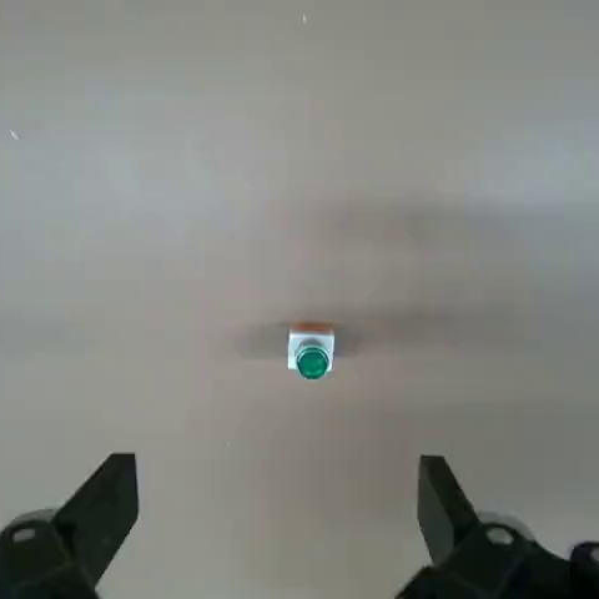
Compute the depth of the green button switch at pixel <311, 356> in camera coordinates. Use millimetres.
The green button switch at pixel <311, 356> sits about 378 millimetres away.
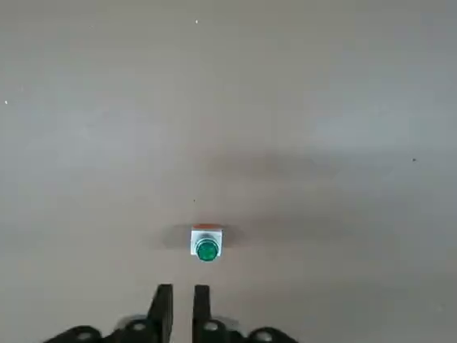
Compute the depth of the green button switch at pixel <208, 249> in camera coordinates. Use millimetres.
The green button switch at pixel <208, 249> sits about 349 millimetres away.
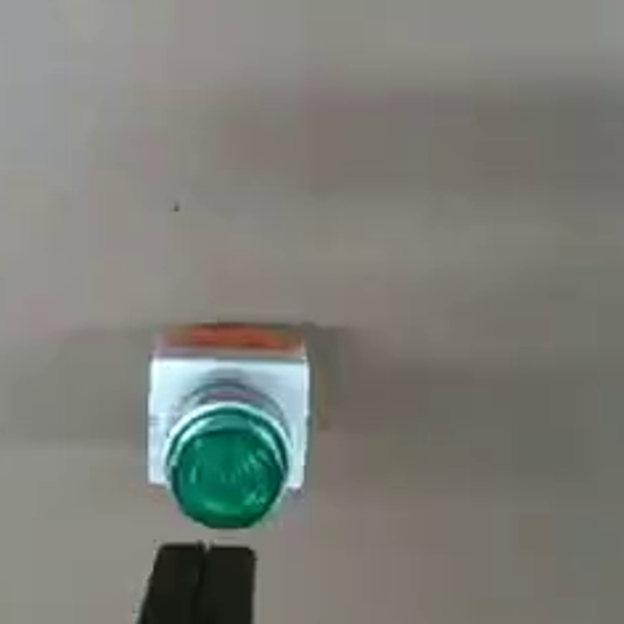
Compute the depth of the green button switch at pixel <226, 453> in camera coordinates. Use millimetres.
The green button switch at pixel <226, 453> sits about 210 millimetres away.
